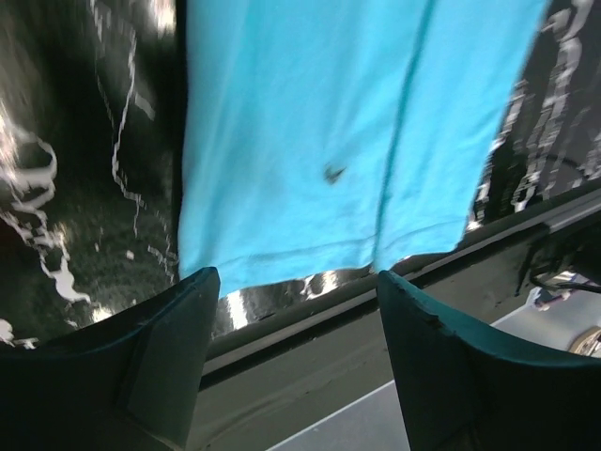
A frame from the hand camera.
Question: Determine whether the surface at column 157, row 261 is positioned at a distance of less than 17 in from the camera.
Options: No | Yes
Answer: Yes

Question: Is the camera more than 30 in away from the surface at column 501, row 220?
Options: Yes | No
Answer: No

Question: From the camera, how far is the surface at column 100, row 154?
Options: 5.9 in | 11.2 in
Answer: 5.9 in

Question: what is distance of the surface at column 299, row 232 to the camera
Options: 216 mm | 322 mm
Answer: 216 mm

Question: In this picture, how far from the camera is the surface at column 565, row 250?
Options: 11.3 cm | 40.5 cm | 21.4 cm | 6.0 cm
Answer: 40.5 cm

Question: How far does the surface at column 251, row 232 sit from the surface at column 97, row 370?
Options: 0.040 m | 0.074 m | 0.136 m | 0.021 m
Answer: 0.136 m

